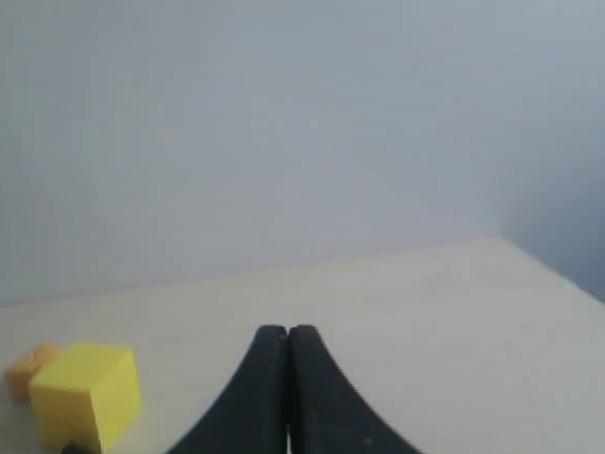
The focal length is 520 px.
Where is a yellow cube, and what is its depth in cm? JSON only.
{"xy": [86, 397], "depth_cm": 40.8}
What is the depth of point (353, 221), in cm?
72.4
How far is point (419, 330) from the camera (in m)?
0.559
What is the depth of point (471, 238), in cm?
76.4
